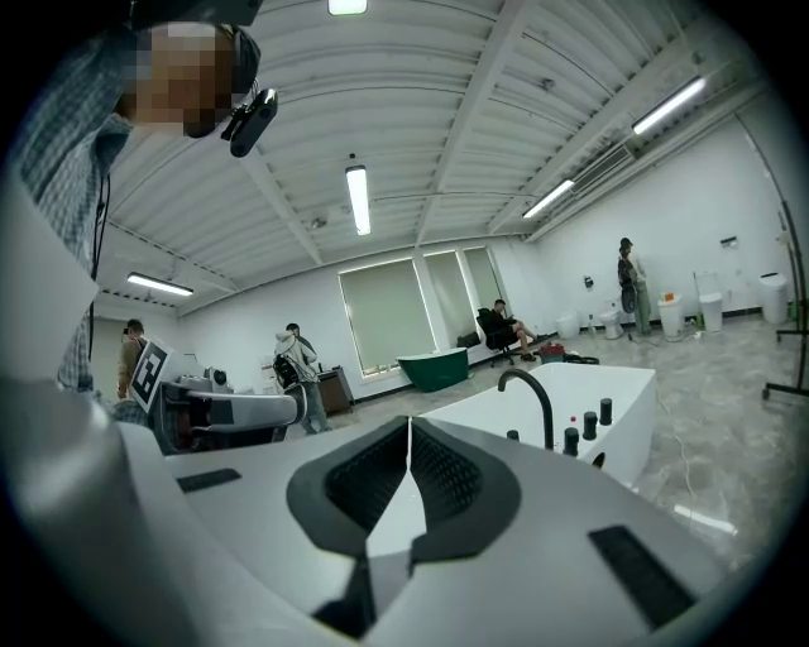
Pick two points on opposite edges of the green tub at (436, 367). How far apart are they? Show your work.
Real span: about 105.2 cm
Opposite edges: (407, 375), (468, 365)
Apparent span = sqrt((468 - 407)^2 + (375 - 365)^2) = 62 px
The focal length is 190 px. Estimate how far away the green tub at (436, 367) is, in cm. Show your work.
Depth = focal length * real span / apparent span = 190 * 105.2 / 62 = 322.4 cm
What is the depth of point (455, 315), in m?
3.935
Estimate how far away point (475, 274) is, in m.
4.072
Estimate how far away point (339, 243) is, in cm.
313.7
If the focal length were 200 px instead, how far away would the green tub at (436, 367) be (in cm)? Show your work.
Depth = focal length * real span / apparent span = 200 * 105.2 / 62 = 339.4 cm
